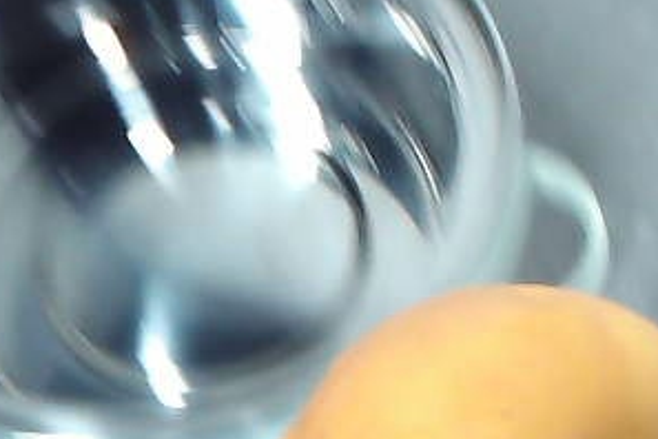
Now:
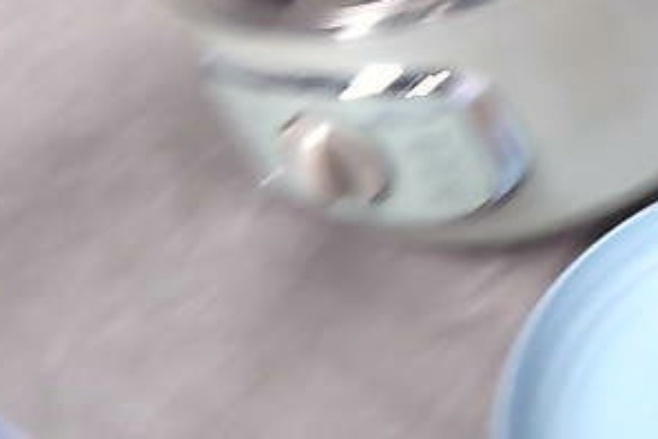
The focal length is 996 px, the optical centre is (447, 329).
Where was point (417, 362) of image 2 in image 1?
out of view
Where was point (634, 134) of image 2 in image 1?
out of view
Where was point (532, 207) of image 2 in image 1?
out of view
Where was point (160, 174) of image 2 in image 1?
out of view
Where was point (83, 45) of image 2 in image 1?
out of view
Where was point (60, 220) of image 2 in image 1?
out of view
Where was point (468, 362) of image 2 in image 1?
out of view
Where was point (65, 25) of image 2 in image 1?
out of view
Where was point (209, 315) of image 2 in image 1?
out of view
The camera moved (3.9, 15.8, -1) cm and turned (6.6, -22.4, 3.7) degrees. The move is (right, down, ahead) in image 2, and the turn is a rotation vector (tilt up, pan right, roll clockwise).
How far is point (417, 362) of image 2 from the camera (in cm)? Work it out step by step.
In image 1: out of view, so can't triangulate
Depth ≈ 39.7 cm
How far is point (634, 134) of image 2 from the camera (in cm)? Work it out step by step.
In image 1: out of view, so can't triangulate
Depth ≈ 34.5 cm
